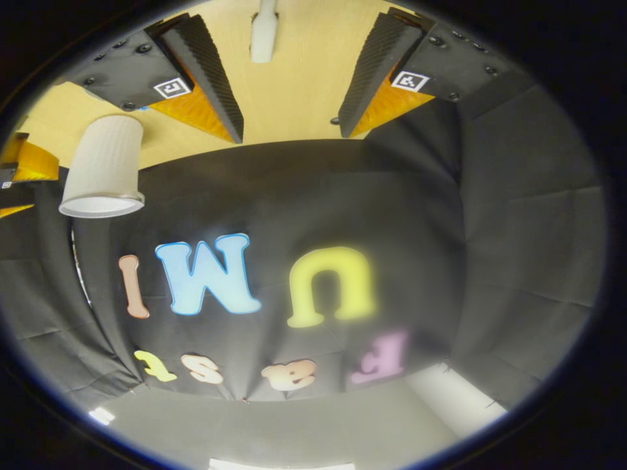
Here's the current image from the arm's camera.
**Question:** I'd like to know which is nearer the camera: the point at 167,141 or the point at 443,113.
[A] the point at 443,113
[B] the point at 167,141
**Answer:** B

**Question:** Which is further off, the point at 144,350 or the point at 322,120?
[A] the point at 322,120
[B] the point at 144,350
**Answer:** B

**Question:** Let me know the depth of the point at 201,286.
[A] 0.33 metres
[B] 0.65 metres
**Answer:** B

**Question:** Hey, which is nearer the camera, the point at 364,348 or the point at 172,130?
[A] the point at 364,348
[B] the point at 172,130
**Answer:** B

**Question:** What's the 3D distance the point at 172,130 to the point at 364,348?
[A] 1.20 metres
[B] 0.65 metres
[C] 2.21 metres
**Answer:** A

